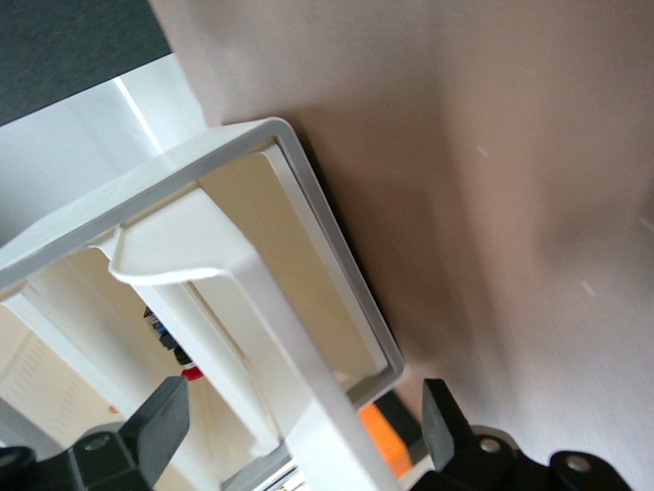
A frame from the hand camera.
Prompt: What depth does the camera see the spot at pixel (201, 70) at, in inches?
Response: The spot at pixel (201, 70) sits about 20.0 inches away.

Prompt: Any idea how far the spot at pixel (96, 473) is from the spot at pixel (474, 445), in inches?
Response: I'd say 3.7 inches.

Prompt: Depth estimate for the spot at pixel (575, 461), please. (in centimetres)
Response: Maybe 9.6 centimetres.

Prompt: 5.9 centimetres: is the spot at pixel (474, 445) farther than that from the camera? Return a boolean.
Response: True

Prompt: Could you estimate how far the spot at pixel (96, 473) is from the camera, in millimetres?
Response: The camera is 90 millimetres from the spot at pixel (96, 473).

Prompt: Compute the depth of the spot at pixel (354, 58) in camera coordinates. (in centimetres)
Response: The spot at pixel (354, 58) sits about 18.6 centimetres away.

